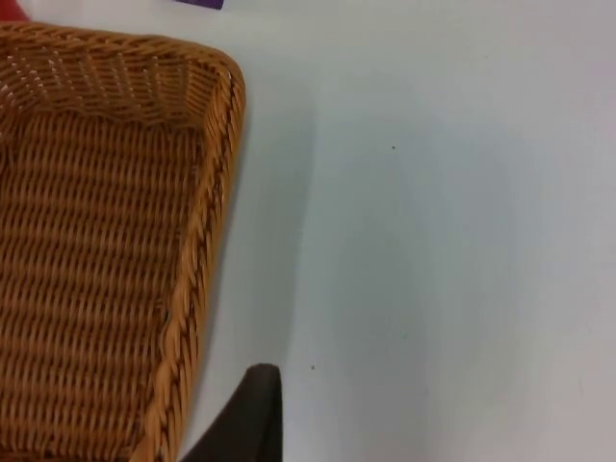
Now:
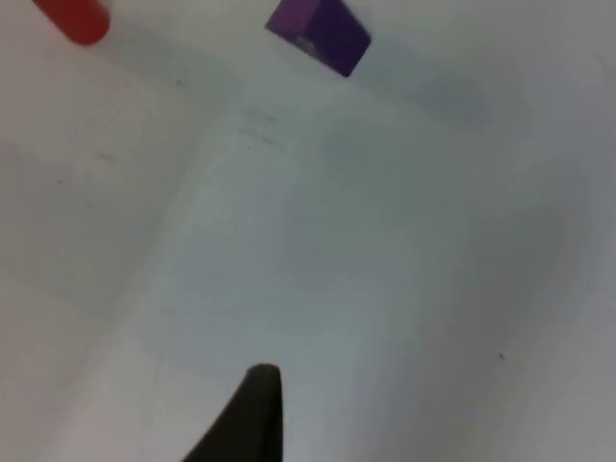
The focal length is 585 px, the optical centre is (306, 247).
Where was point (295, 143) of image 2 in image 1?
hidden
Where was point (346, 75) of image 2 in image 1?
[219, 8]
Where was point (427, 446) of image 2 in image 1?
[370, 228]
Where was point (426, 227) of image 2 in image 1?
[315, 86]
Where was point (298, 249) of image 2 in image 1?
hidden
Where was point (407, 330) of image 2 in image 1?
[326, 157]
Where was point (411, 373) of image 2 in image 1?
[340, 184]
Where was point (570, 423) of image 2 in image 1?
[467, 178]
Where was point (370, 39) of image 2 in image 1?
out of view
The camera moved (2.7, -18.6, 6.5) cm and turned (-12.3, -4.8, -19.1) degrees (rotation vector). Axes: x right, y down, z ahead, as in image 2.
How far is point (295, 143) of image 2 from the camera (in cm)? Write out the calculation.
Match in image 1: hidden, so can't triangulate
Depth by eye ≈ 35.2 cm
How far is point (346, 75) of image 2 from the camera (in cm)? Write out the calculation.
Match in image 1: (219, 8)
Lens distortion: small
With the camera's turn undone = (219, 8) rotated by (12.3, 4.8, 19.1) degrees = (375, -162)
Shift in y = -162 − 75 = -237 px
Pixels from centre = -162 − 247 = -409 px
Depth = (focal length × move down − pixels from centre × move ahead) / shift = (585 × (-18.6) − (-409) × 6.5) / (-237) = (-10881 − (-2658.5)) / (-237) = -8222.5 / (-237) = 34.7 cm
